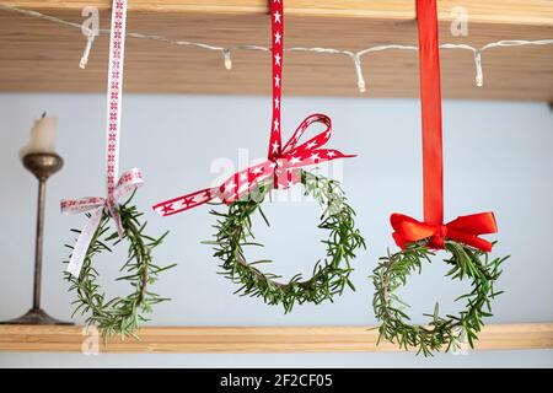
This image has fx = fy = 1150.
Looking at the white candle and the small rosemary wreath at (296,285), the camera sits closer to the small rosemary wreath.
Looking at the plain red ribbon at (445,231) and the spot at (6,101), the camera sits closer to the plain red ribbon at (445,231).
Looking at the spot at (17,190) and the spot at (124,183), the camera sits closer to the spot at (124,183).
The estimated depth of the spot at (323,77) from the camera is 77.6 cm.
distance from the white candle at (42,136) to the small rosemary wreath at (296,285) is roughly 25.7 cm
